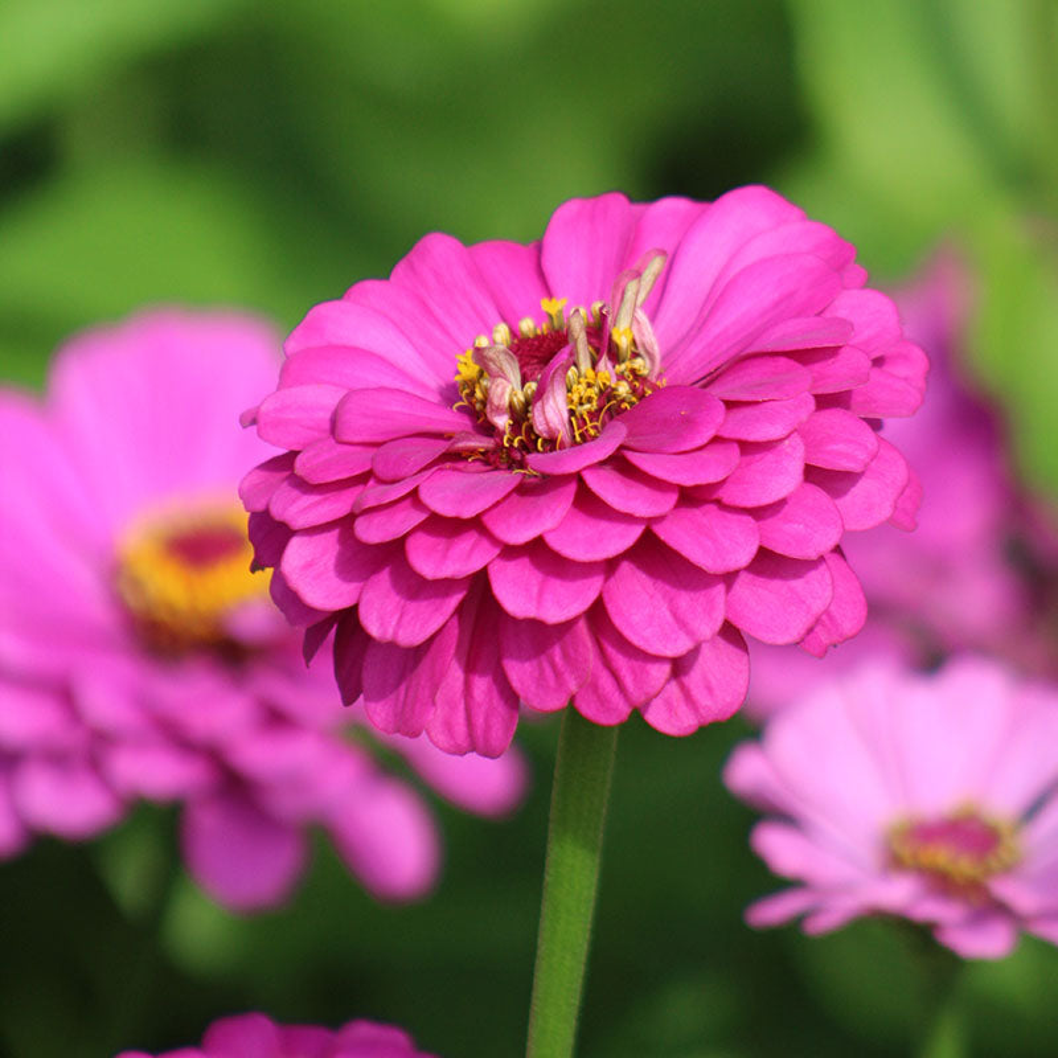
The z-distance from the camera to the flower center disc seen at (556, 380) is 0.27 m.
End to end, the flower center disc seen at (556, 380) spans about 0.02 m.
